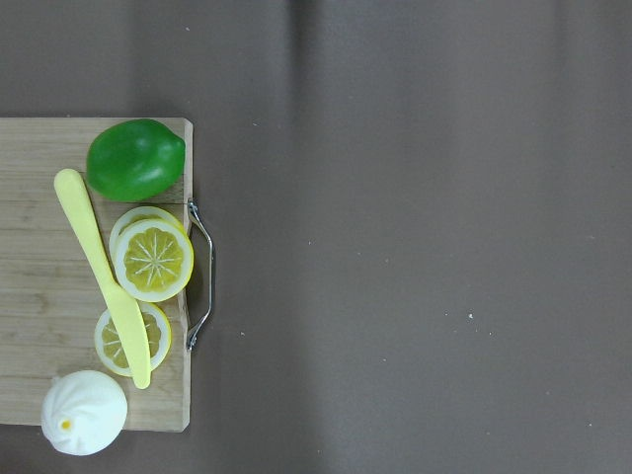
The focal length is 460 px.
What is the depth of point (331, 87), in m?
0.35
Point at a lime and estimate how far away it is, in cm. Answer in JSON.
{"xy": [134, 158], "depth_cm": 30.0}
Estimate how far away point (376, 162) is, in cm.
35.5
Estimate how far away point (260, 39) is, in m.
0.36
